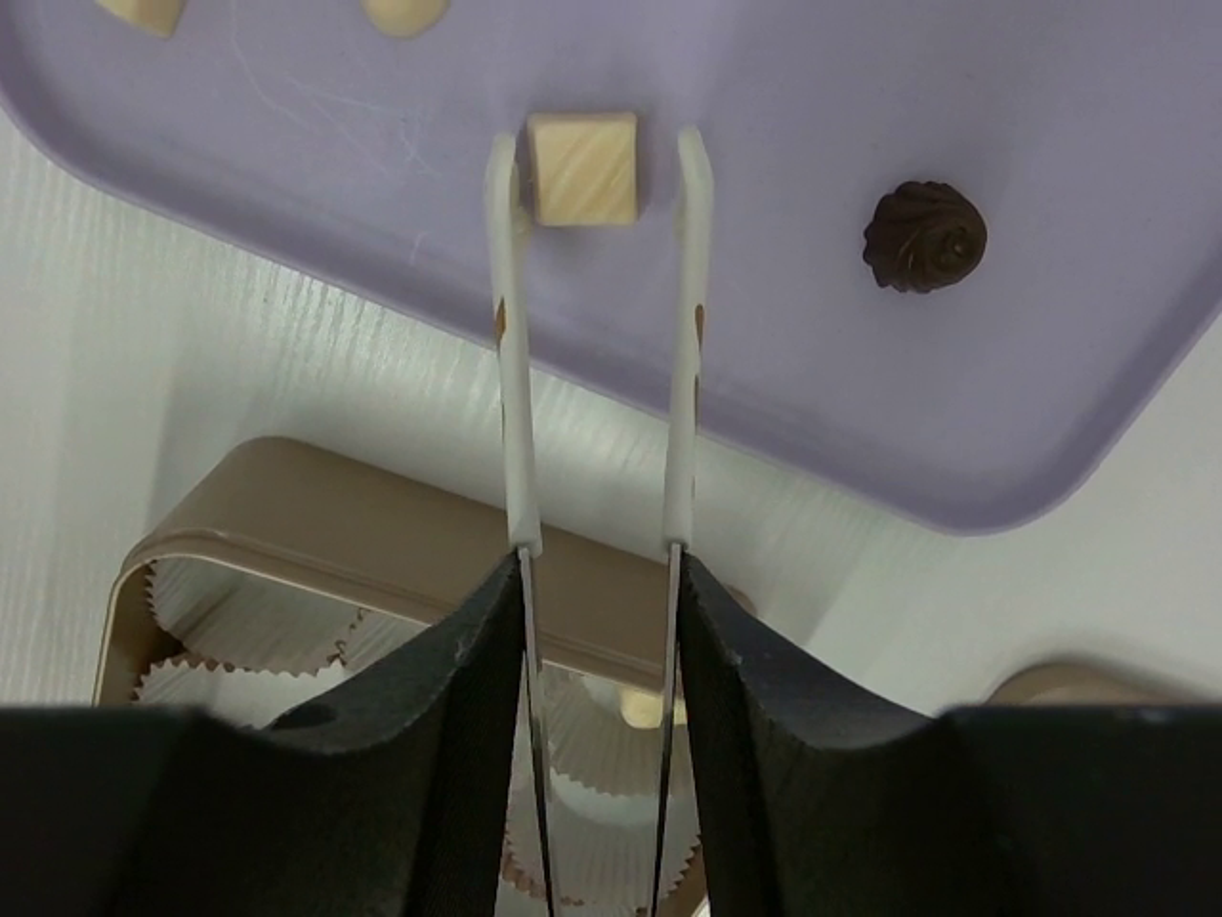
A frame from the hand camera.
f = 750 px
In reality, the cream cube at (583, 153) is 2.5 centimeters wide.
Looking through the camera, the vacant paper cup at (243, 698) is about 26.0 centimeters away.
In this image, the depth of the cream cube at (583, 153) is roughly 17.5 centimeters.
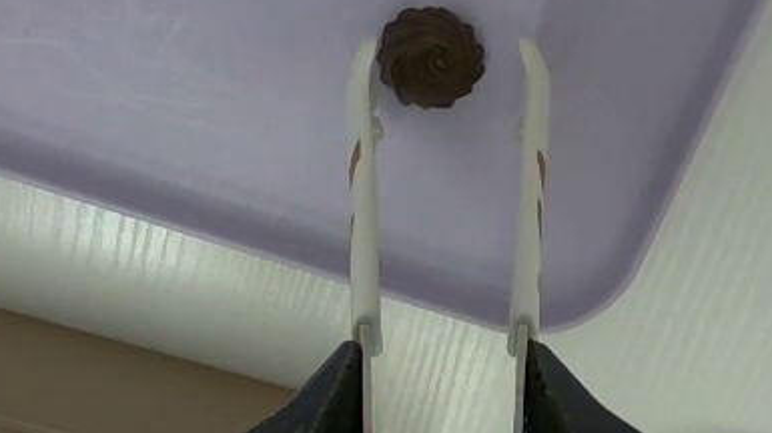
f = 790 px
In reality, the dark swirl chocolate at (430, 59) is 3.0 centimeters wide.
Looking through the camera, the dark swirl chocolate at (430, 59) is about 21.4 centimeters away.
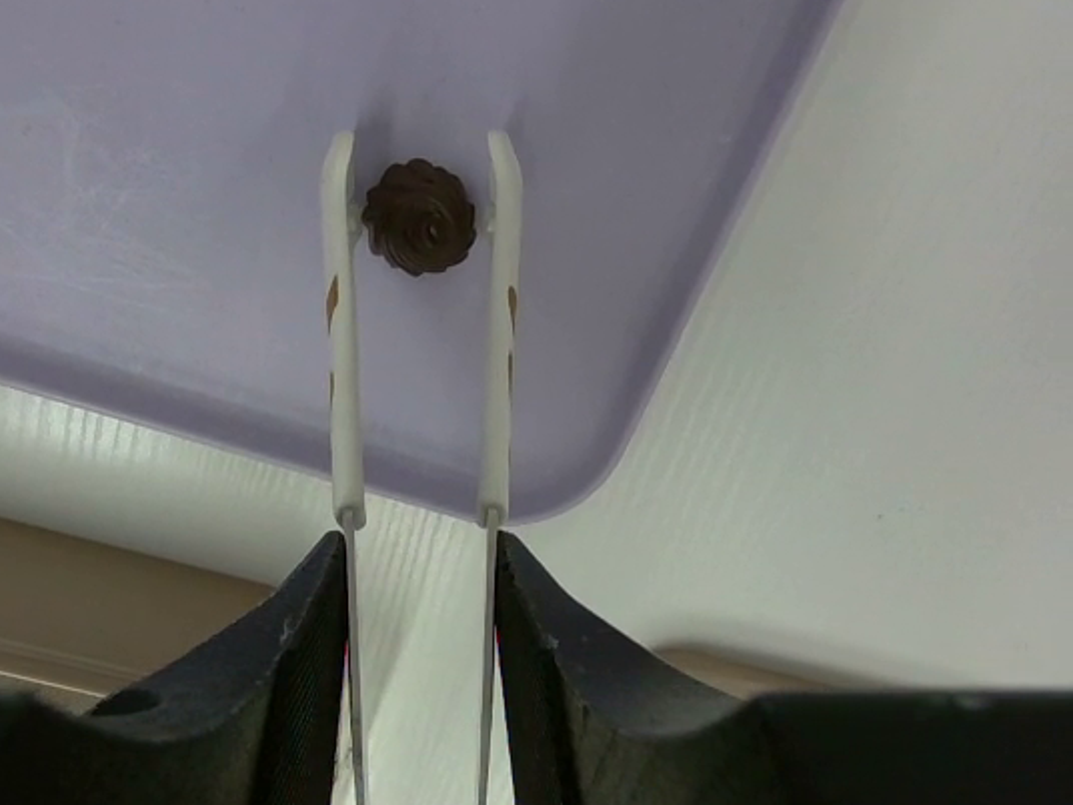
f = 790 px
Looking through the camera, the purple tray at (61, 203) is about 20.4 centimeters away.
